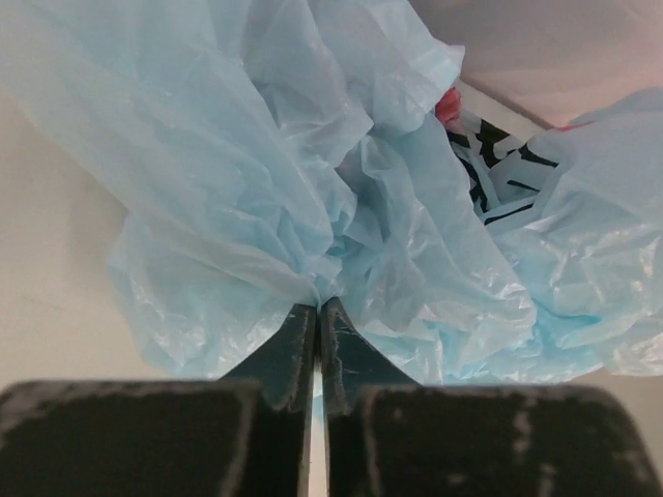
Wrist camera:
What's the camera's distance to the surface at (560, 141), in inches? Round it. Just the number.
5

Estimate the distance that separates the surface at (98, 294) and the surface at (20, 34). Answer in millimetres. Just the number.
102

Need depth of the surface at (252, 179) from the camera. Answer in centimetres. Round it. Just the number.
13

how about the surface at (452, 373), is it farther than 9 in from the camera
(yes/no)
No

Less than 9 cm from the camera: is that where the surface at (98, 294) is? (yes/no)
No

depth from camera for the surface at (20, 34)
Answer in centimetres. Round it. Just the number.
16

